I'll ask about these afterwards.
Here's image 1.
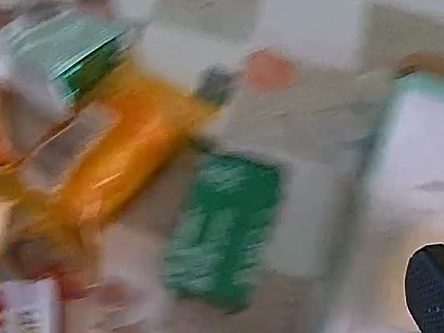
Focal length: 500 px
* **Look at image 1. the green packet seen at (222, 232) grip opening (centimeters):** 4.2
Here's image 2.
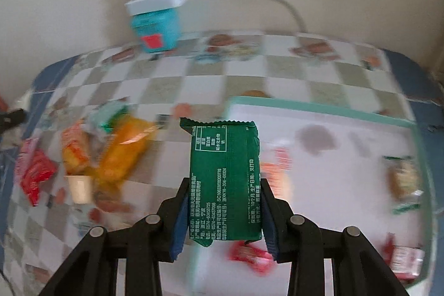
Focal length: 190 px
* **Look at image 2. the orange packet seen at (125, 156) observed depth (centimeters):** 20.9
